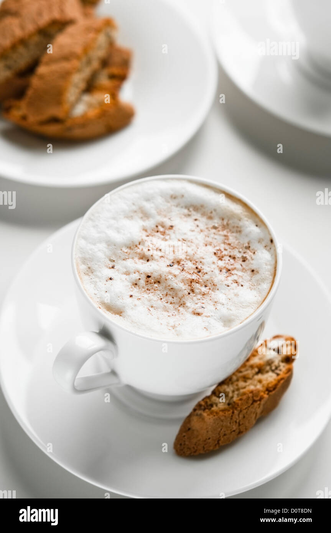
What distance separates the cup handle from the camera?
~0.339 m
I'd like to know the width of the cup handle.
~0.027 m
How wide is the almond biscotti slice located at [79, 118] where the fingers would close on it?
~0.027 m
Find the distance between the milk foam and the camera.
~0.366 m
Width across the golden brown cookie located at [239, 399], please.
~0.023 m
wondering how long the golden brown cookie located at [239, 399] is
~0.070 m
